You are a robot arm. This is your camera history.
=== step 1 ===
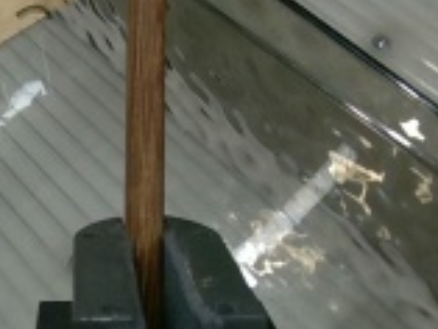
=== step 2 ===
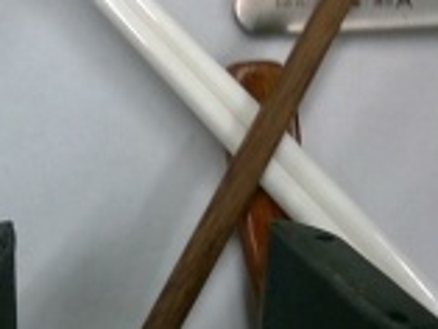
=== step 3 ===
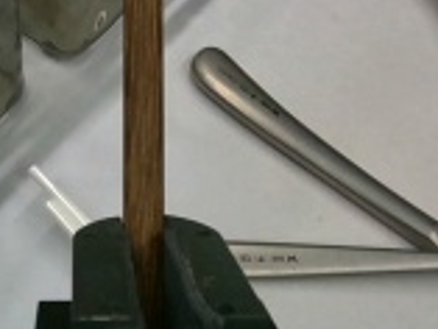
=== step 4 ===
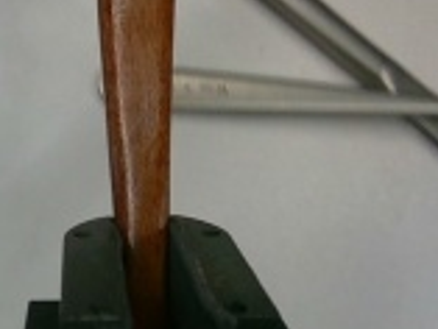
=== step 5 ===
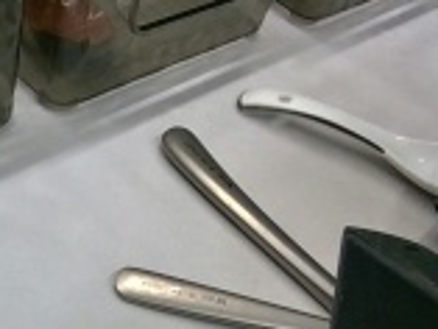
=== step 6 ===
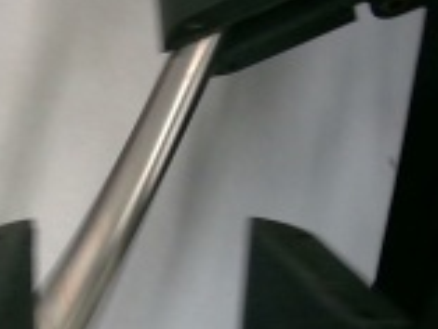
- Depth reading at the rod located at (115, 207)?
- The rod located at (115, 207) is at a depth of 0.127 m.
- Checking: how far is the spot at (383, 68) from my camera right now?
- The spot at (383, 68) appears at a camera distance of 0.228 m.
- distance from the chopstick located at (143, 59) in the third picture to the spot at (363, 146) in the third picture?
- distance from the chopstick located at (143, 59) in the third picture to the spot at (363, 146) in the third picture is roughly 0.165 m
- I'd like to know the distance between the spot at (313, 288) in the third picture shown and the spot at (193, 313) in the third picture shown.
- The vector from the spot at (313, 288) in the third picture shown to the spot at (193, 313) in the third picture shown has a length of 0.141 m.
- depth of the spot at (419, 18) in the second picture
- The range from the camera to the spot at (419, 18) in the second picture is 0.151 m.
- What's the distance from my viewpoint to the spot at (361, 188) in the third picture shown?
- The spot at (361, 188) in the third picture shown appears at a camera distance of 0.230 m.
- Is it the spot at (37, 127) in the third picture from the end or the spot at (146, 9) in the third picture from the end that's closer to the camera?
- Of the spot at (37, 127) in the third picture from the end and the spot at (146, 9) in the third picture from the end, nearest the camera position is the spot at (146, 9) in the third picture from the end.
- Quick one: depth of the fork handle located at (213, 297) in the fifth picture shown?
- The distance between the lens and the fork handle located at (213, 297) in the fifth picture shown is 0.212 m.
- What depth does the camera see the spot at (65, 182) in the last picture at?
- The range from the camera to the spot at (65, 182) in the last picture is 0.199 m.
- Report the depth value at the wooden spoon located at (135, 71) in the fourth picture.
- The range from the camera to the wooden spoon located at (135, 71) in the fourth picture is 0.100 m.
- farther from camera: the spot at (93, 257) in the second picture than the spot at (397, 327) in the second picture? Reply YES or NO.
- YES
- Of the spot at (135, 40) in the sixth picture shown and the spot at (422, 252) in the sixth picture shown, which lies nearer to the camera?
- Looking at the spot at (135, 40) in the sixth picture shown and the spot at (422, 252) in the sixth picture shown, the camera sits closer to the spot at (135, 40) in the sixth picture shown.
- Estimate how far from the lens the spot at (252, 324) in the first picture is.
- The camera sees the spot at (252, 324) in the first picture at a depth of 0.074 m.
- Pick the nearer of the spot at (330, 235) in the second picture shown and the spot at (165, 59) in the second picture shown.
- Between the spot at (330, 235) in the second picture shown and the spot at (165, 59) in the second picture shown, the one more in the foreground is the spot at (330, 235) in the second picture shown.
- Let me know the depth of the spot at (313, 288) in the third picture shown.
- From the lens, the spot at (313, 288) in the third picture shown is about 0.213 m away.
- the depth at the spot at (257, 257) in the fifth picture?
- Seen from the camera, the spot at (257, 257) in the fifth picture lies at a depth of 0.237 m.
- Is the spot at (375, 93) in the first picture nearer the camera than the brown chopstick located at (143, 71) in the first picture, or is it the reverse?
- The nearer to the camera, of the spot at (375, 93) in the first picture and the brown chopstick located at (143, 71) in the first picture, is the brown chopstick located at (143, 71) in the first picture.
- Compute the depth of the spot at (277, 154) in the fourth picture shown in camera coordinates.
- In camera coordinates, the spot at (277, 154) in the fourth picture shown has a depth of 0.195 m.
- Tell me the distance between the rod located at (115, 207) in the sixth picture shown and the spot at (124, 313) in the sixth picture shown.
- The straight-line distance between the rod located at (115, 207) in the sixth picture shown and the spot at (124, 313) in the sixth picture shown is 0.082 m.
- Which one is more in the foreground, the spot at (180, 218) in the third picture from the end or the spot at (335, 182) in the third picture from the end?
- For the spot at (180, 218) in the third picture from the end versus the spot at (335, 182) in the third picture from the end, closer to the camera is the spot at (180, 218) in the third picture from the end.
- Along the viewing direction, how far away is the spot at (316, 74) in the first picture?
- The spot at (316, 74) in the first picture lies at roughly 0.193 m from the camera.
